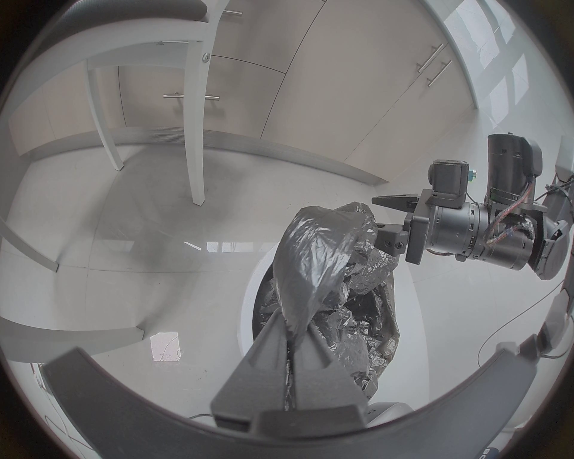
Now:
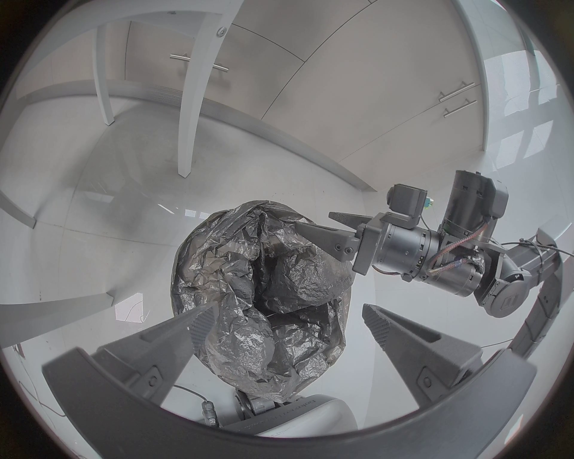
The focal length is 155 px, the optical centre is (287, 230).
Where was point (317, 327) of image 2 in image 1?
[366, 323]
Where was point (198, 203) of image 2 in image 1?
[218, 226]
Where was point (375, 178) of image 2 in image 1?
[384, 169]
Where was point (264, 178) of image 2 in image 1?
[276, 192]
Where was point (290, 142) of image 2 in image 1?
[293, 154]
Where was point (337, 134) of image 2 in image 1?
[335, 134]
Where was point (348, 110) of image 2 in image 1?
[339, 108]
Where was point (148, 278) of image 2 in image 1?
[179, 307]
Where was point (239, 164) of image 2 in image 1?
[249, 184]
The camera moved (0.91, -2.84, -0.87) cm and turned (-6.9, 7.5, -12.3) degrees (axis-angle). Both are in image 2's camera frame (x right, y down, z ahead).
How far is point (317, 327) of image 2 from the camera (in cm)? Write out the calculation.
Same point in image 1: (366, 323)
Lens distortion: too large to triangulate
Estimated depth ≈ 22.7 cm
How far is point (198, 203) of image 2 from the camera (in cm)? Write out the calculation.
Same point in image 1: (218, 226)
Lens distortion: too large to triangulate
Estimated depth ≈ 38.4 cm
